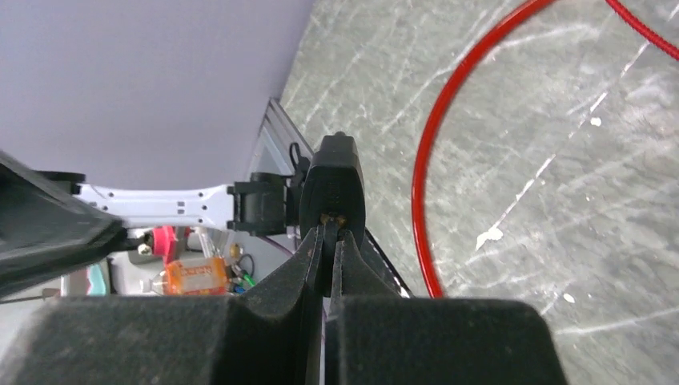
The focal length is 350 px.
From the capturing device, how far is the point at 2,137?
564 millimetres

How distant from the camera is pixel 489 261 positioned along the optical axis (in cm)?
33.9

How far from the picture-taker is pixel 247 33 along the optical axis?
628mm

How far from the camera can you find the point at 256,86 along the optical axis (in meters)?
0.705

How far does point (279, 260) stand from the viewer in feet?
2.254

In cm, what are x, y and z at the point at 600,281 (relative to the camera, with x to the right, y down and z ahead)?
(19.6, 7.0, 26.5)

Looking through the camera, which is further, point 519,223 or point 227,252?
point 227,252

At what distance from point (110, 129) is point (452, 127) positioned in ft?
1.975

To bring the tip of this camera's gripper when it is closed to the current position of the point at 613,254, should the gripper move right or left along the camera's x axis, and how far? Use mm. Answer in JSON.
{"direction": "right", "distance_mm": 207}

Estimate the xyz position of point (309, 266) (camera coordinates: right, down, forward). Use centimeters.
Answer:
(-1.0, 2.1, 9.7)

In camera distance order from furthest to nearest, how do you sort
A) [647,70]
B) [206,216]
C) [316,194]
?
[206,216], [647,70], [316,194]

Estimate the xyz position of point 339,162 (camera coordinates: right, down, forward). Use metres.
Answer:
(-0.003, -0.012, 0.152)

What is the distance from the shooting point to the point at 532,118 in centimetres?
30.9

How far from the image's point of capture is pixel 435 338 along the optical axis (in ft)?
0.101

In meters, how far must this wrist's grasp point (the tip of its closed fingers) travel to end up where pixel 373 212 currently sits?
0.330

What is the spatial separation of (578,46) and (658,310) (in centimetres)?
20.7

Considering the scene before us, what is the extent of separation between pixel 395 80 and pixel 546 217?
0.822ft

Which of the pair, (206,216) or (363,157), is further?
(363,157)

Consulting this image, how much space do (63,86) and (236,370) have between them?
2.329 ft

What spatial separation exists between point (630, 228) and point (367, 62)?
368 mm

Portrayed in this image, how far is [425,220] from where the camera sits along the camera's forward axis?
1.325ft

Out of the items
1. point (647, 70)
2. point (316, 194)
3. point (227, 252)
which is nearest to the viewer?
point (316, 194)

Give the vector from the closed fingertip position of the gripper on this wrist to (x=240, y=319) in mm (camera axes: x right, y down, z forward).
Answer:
(-5, -6, -114)

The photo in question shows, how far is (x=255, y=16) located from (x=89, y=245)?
59.1 centimetres

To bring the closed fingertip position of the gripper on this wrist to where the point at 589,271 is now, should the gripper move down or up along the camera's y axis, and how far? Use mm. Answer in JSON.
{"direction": "down", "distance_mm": 45}

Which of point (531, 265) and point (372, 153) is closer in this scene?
point (531, 265)

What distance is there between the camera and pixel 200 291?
0.840m
